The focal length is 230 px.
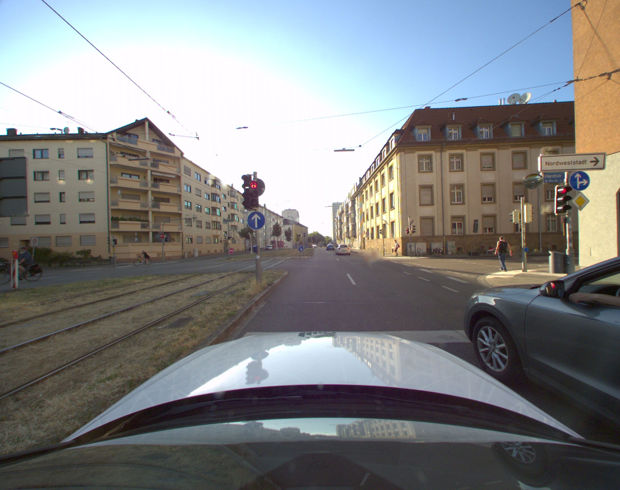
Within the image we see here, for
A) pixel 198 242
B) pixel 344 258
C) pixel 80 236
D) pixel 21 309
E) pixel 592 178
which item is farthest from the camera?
pixel 198 242

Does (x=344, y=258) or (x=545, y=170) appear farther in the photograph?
(x=344, y=258)

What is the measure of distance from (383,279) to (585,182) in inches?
306

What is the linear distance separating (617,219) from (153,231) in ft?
130

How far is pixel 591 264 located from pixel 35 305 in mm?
10642

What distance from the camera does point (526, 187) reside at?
7.33 metres

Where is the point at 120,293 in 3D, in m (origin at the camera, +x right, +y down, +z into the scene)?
(-6.41, 1.64, 7.68)

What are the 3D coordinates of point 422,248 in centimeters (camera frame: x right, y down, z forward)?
(1144, 47, 2446)

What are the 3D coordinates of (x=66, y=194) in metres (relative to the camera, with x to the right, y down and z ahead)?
(-31.61, -6.13, 29.57)

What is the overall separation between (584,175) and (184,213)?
4138 centimetres

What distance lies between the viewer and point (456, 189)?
2507cm

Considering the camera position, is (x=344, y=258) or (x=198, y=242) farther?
(x=198, y=242)

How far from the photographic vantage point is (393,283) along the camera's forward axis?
8.57m

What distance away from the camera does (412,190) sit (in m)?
24.9

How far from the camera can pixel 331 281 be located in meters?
9.24

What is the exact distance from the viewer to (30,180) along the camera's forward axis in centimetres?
720

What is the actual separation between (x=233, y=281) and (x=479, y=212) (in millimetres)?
26334

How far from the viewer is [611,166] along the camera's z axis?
745 centimetres

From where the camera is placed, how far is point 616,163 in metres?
7.37

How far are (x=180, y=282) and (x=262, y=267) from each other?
232 inches

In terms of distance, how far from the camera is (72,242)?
97.1ft

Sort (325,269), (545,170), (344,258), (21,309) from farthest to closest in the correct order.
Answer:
(344,258), (325,269), (545,170), (21,309)

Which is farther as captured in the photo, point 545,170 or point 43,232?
point 43,232
